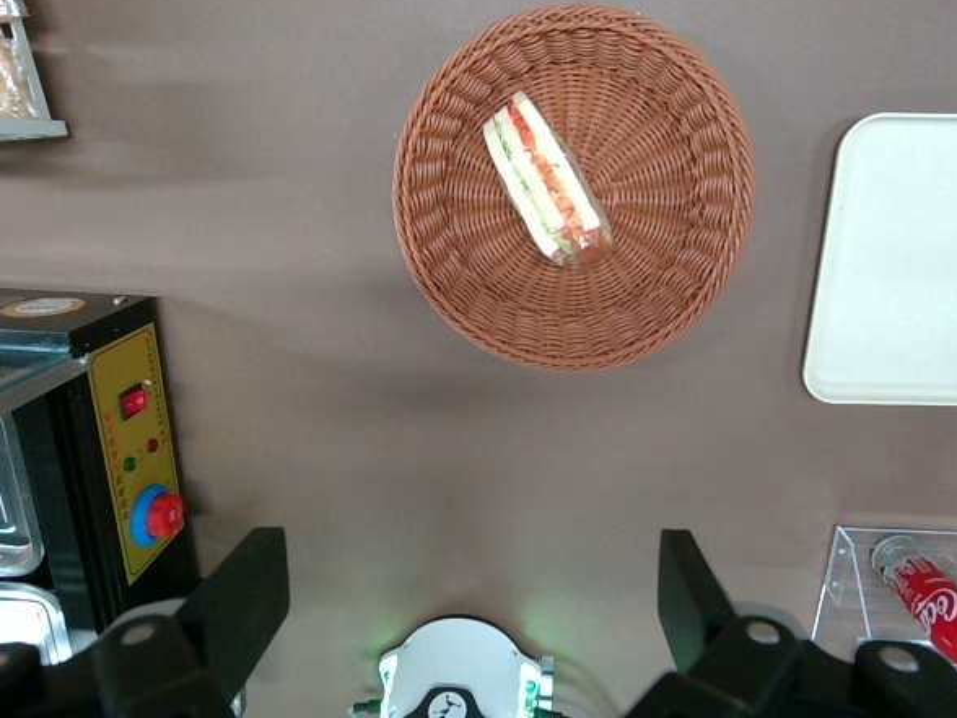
my fingertips and the round reddish-brown wicker basket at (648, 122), less than 0.71 m apart?
A. No B. Yes
B
